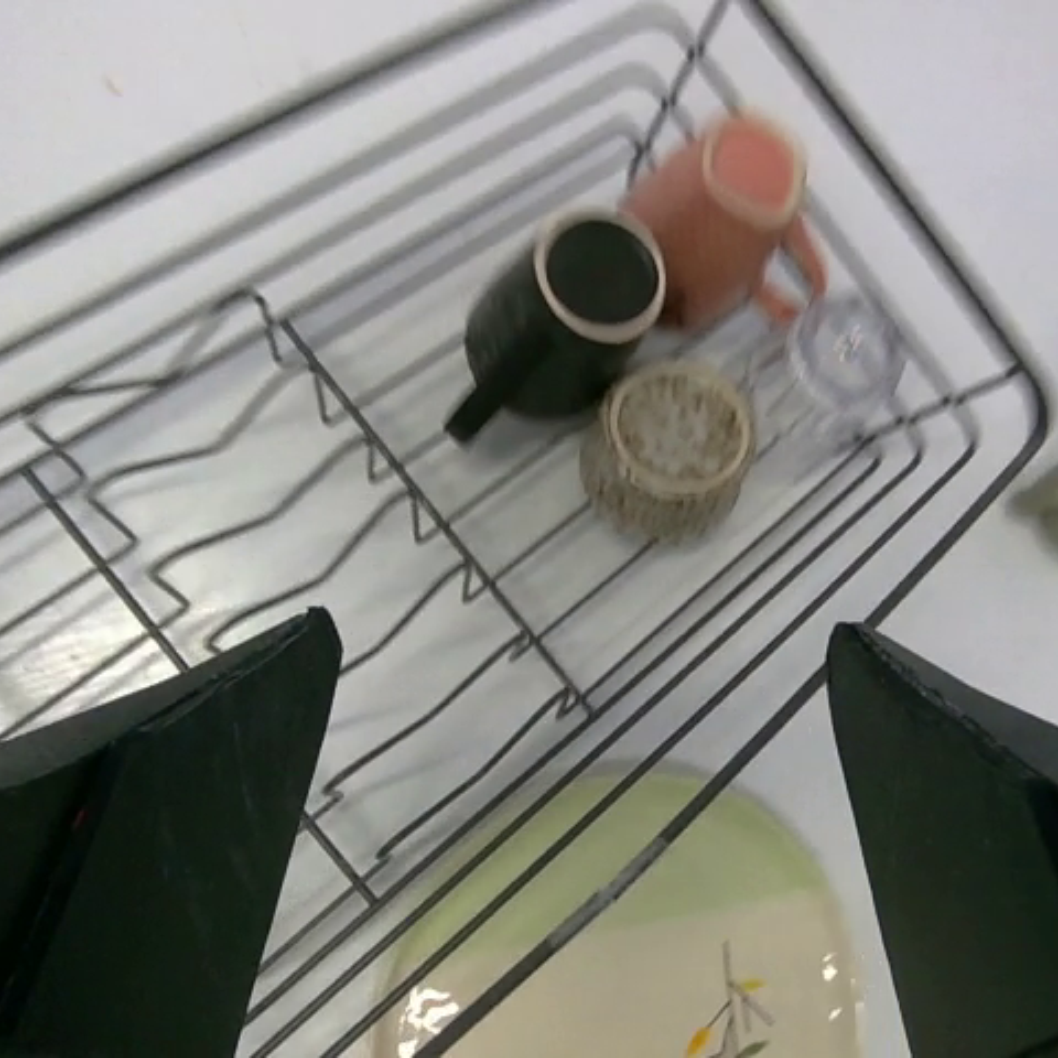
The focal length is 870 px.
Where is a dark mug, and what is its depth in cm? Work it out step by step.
Pixel: (556, 329)
Opposite edges: (465, 441), (640, 223)
Size in pixels = sqrt((640 - 465)^2 + (441 - 223)^2) = 280 px
Actual size: about 10.7 cm
Distance from the camera = focal length * actual size / size in pixels = 870 * 10.7 / 280 = 33.2 cm
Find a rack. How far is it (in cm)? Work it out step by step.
Pixel: (179, 441)
Opposite edges: (195, 144), (662, 850)
Size in pixels = sqrt((662 - 195)^2 + (850 - 144)^2) = 846 px
Actual size: about 36.9 cm
Distance from the camera = focal length * actual size / size in pixels = 870 * 36.9 / 846 = 37.9 cm
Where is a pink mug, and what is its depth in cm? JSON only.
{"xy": [721, 203], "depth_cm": 32.3}
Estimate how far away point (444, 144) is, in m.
0.411
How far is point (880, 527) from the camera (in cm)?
44.6
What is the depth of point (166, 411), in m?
0.348
